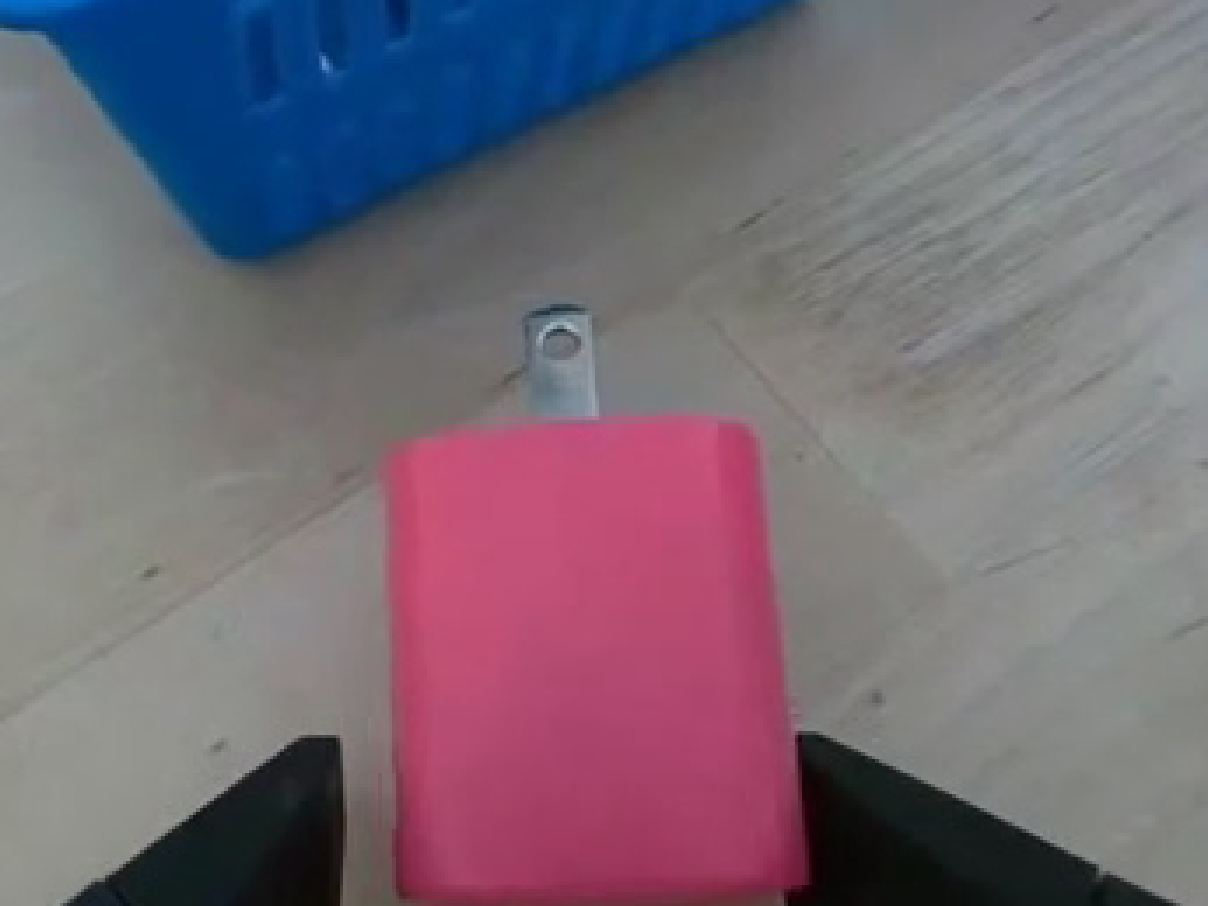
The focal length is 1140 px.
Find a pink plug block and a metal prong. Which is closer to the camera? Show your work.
Pink plug block: at (589, 680), depth ~ 8.7 cm
Metal prong: at (558, 330), depth ~ 13.2 cm
Depths: 8.7 < 13.2
Closer to the camera: pink plug block
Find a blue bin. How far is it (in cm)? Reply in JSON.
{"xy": [309, 61], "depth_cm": 10.8}
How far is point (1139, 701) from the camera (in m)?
0.115
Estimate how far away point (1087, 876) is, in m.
0.074
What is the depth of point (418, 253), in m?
0.136
